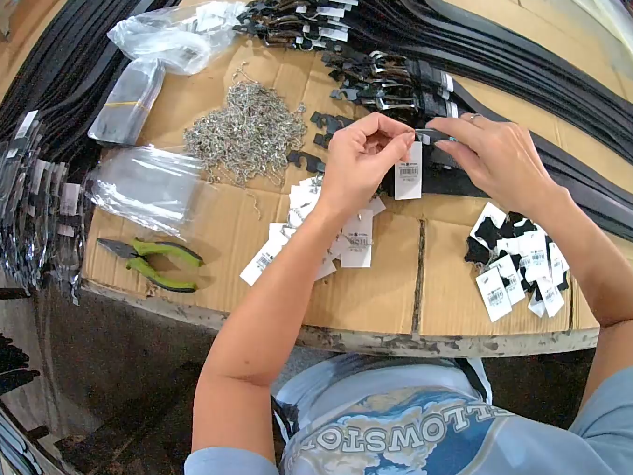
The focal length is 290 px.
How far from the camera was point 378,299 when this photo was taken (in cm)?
33.4

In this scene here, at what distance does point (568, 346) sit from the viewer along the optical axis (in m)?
0.323

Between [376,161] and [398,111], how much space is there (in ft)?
0.474

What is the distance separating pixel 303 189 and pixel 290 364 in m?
0.270

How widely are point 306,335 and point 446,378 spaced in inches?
7.58

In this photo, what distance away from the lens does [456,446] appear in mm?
177

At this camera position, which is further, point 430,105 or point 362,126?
point 430,105

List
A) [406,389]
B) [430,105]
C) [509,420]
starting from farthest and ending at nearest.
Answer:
[430,105], [406,389], [509,420]

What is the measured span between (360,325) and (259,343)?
12.4cm

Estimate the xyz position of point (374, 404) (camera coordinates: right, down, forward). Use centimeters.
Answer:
(5.4, 17.2, 25.4)

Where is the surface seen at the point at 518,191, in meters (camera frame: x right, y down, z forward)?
(0.178, -0.042, 0.206)

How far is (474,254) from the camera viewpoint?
1.127 feet

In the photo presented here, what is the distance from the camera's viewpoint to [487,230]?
0.345 metres

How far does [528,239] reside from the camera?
331mm

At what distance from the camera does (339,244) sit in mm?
335

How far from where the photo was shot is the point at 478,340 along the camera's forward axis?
0.326 m

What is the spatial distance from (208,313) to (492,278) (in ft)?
1.224

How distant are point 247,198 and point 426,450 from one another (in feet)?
1.100

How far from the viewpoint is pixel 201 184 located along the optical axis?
330 mm

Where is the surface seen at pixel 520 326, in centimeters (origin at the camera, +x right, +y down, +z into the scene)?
(29.2, 13.4, 32.5)

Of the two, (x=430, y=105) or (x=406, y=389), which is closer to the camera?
(x=406, y=389)

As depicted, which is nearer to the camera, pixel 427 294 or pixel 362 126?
pixel 362 126

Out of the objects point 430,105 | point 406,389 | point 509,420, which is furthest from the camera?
point 430,105
